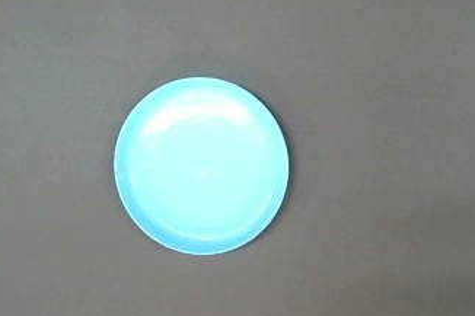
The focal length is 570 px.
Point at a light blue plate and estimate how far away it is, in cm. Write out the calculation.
Position in the image: (201, 149)
Edge pixels: (201, 77), (201, 254)
Span in the image = 254 - 77 = 177 px
True span: about 18.5 cm
Distance from the camera = focal length * true span / span in the image = 570 * 18.5 / 177 = 59.6 cm
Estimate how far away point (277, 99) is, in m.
0.594
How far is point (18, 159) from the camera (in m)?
0.621
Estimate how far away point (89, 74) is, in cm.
60.1
